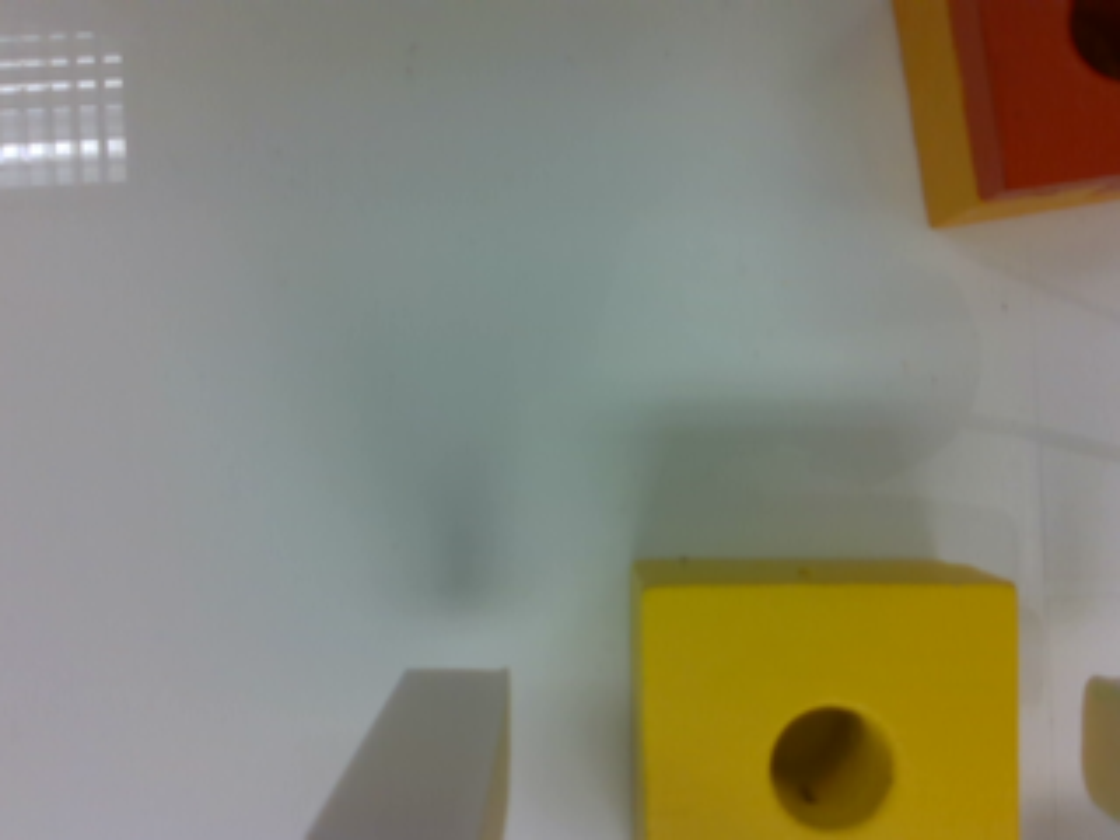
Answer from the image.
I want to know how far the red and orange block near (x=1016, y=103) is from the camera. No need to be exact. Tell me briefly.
It's 0.14 meters away.
